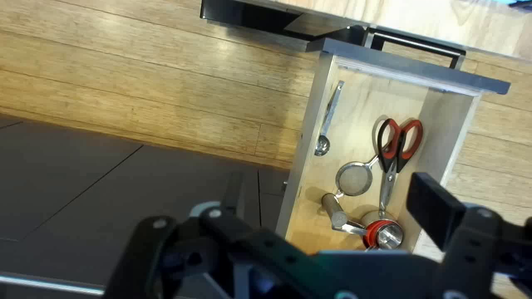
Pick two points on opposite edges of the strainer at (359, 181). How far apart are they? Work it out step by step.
Physical span: about 7.2 cm
Endpoints: (354, 161), (363, 193)
Span in pixels = sqrt((363 - 354)^2 + (193 - 161)^2) = 33 px
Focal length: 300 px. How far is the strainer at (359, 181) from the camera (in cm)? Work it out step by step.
Depth = focal length * physical span / span in pixels = 300 * 7.2 / 33 = 65.5 cm
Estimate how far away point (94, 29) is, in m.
1.10
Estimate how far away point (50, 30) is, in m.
1.10
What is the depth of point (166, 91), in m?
1.18
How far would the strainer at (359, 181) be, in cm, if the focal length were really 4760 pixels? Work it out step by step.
Depth = focal length * physical span / span in pixels = 4760 * 7.2 / 33 = 1038.5 cm
